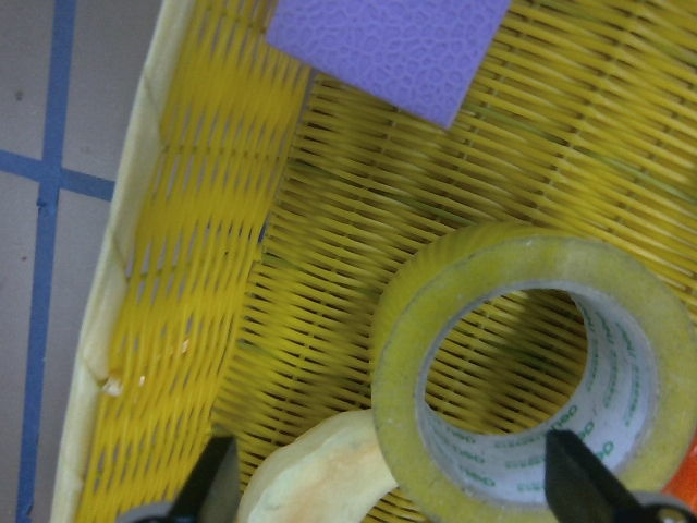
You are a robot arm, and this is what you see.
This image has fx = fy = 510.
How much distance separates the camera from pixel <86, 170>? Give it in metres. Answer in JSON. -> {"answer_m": 0.235}
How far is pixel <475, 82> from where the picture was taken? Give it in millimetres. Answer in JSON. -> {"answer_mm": 200}
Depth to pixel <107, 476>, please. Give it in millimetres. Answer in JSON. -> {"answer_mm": 203}
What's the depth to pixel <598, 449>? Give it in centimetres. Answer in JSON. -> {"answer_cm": 18.8}
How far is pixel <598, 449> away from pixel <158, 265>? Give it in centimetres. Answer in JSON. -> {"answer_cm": 17.5}
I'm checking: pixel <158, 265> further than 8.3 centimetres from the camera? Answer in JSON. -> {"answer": true}
